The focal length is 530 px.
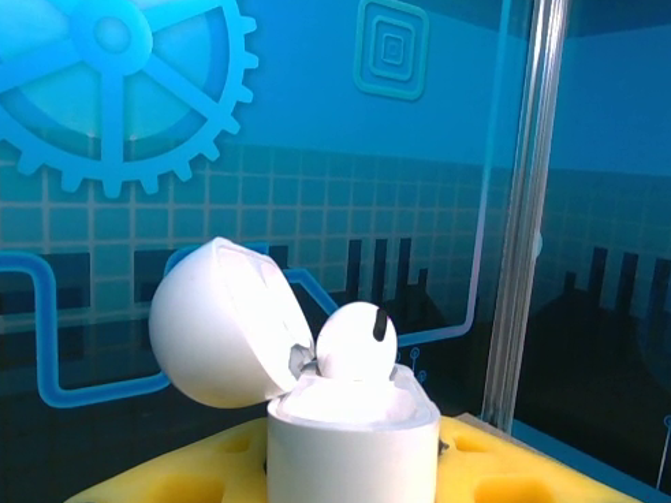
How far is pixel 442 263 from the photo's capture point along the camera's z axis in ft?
2.540

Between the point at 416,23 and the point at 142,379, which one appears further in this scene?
the point at 416,23

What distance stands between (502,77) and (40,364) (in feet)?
2.275

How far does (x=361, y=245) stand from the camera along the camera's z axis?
685 millimetres

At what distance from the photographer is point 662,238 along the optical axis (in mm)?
682

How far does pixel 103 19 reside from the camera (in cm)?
47.4

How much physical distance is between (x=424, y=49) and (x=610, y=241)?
36.9 centimetres

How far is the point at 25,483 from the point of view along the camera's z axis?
496 mm

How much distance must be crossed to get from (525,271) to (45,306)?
661 mm

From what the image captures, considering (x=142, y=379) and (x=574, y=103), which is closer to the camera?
(x=142, y=379)

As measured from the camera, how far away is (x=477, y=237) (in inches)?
31.82

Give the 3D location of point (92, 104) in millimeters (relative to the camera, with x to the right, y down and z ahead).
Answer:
(-220, -133, 482)

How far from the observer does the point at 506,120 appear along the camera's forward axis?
0.798m

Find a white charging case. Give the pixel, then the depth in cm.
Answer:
[350, 473], 6.2 cm

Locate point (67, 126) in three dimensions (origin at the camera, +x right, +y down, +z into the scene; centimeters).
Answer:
(-23.8, -11.1, 47.3)

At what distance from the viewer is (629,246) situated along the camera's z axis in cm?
71.6

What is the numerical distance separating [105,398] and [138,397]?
0.032 meters

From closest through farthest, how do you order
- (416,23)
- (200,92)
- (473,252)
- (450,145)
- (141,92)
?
(141,92) < (200,92) < (416,23) < (450,145) < (473,252)
